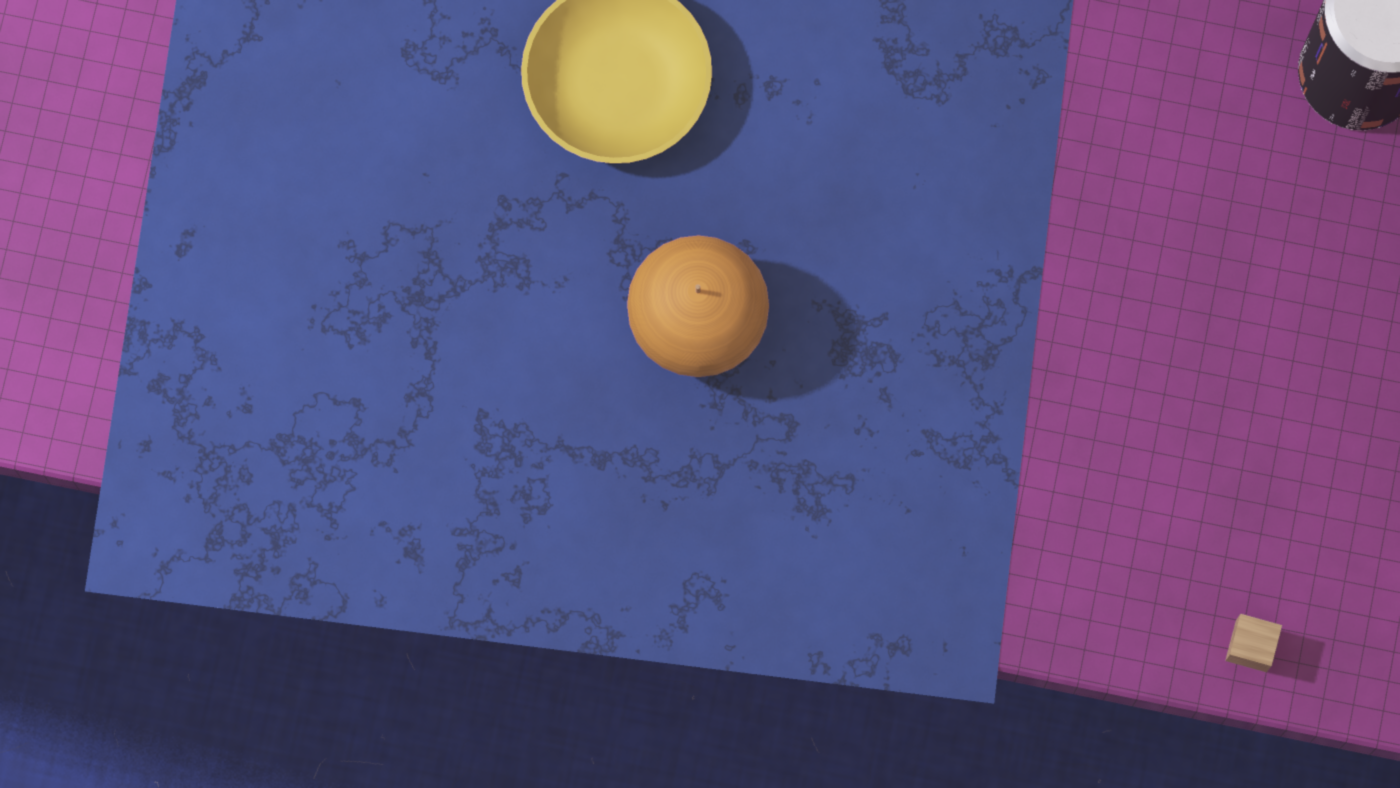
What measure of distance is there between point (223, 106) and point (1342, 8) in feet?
1.97

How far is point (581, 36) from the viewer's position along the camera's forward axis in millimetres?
2531

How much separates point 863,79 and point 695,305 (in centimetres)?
18.1

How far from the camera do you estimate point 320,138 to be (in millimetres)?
2525

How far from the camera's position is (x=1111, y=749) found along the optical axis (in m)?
3.20

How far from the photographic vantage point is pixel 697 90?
8.240ft

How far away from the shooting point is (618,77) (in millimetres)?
2527

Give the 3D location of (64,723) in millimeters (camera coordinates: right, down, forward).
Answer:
(-433, 225, 3201)

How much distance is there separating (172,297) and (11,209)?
3.94 inches

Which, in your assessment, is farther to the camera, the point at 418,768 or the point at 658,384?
the point at 418,768

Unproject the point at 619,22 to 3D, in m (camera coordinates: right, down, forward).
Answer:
(-0.043, -0.200, 2.532)

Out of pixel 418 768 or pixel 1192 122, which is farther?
pixel 418 768

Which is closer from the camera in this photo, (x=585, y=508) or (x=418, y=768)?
(x=585, y=508)

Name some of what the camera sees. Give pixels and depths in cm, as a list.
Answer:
- block [1253, 643]: 244.5 cm

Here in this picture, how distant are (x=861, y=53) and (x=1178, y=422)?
26.3 cm

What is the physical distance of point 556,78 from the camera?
2.52 metres

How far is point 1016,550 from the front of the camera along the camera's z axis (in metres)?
2.48

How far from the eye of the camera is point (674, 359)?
2449 mm
